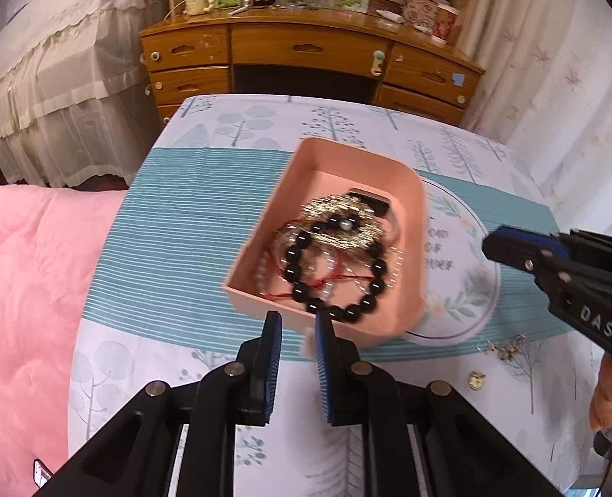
In camera coordinates, point (352,196) has a depth of 23.6 centimetres.
Measured from the camera, the farther of point (490,312) and point (130,55) is point (130,55).
From the camera's viewpoint, the closer of point (378,80) and point (168,295) is point (168,295).
The z-distance from the camera to point (295,202) is 25.1 centimetres.
Point (356,316) appears at a camera distance of 19.5 centimetres.
